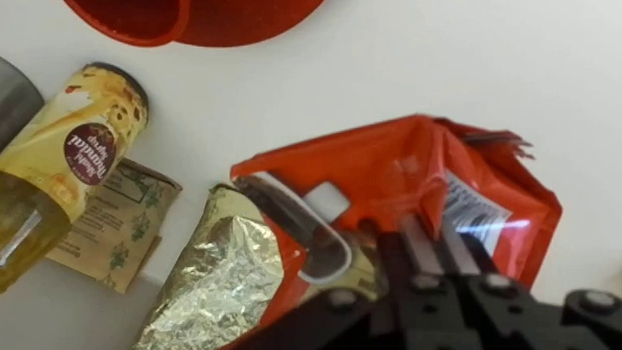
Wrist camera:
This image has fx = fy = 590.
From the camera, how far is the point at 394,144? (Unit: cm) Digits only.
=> 16.5
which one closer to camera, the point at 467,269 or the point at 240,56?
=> point at 467,269
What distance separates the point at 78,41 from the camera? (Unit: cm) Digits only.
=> 52.8
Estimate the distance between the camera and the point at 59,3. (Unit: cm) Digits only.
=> 50.0
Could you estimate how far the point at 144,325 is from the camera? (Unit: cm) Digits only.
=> 53.4
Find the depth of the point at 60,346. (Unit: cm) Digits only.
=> 55.4
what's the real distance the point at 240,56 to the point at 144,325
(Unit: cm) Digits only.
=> 25.7
